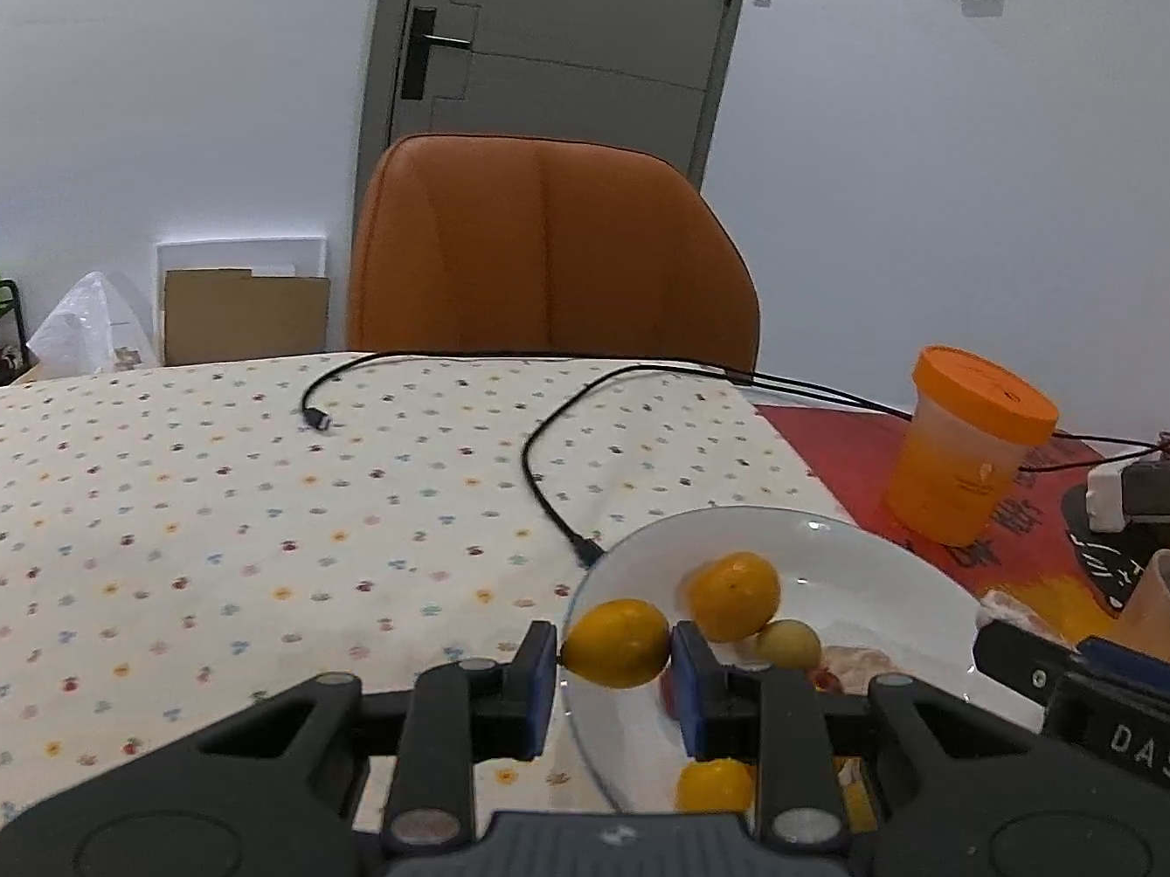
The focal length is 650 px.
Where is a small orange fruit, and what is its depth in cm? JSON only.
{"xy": [616, 646], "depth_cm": 13.8}
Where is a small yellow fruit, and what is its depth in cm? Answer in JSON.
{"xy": [786, 642], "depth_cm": 24.8}
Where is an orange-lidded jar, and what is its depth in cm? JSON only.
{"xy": [980, 417], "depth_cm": 33.5}
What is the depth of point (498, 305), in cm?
59.9
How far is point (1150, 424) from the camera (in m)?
0.582
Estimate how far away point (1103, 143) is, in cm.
57.4
